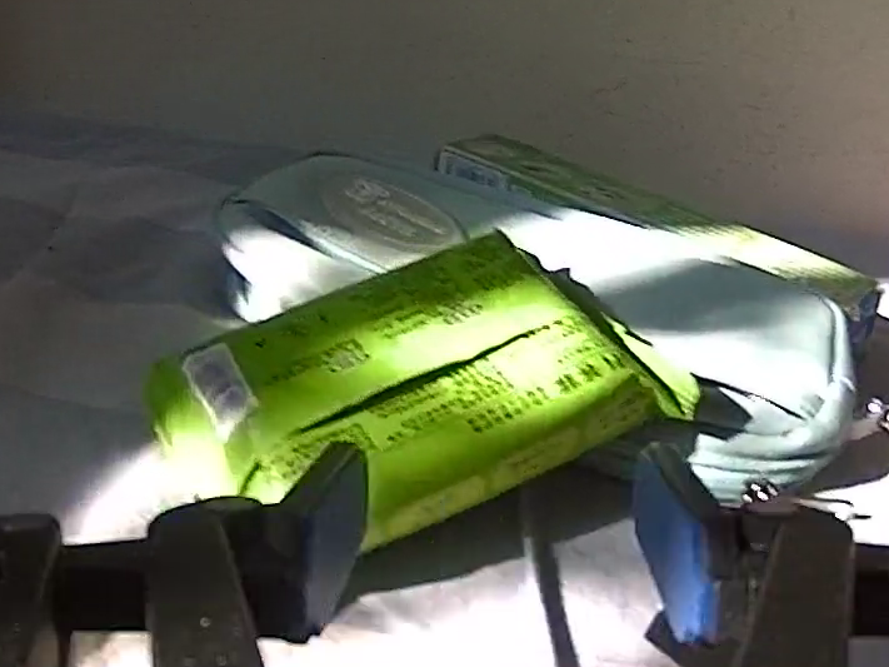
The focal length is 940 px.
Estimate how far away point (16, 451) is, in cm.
23.1
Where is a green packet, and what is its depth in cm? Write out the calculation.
Position in the image: (468, 371)
Endpoints: (187, 484), (610, 320)
Size in pixels = sqrt((610 - 187)**2 + (484 - 320)**2) = 454 px
Real size ~ 12.1 cm
Depth = focal length * real size / size in pixels = 940 * 12.1 / 454 = 25.1 cm
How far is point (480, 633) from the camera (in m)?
0.203
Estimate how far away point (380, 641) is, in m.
0.197
